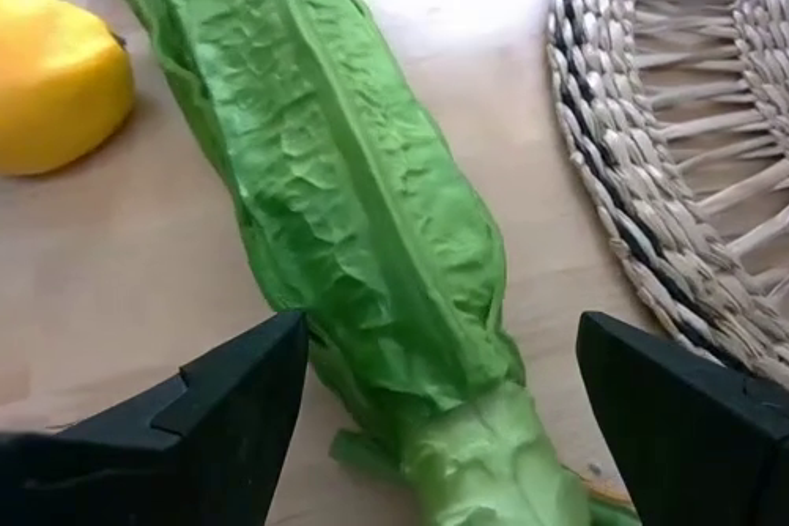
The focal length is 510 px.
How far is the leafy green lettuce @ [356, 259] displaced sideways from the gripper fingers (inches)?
0.8 left
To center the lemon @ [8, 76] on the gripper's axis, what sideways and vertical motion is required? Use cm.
12.6 left; 5.2 up
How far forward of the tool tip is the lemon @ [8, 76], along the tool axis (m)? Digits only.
0.058
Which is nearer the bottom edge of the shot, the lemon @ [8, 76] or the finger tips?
the finger tips
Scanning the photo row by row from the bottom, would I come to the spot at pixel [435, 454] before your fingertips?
yes
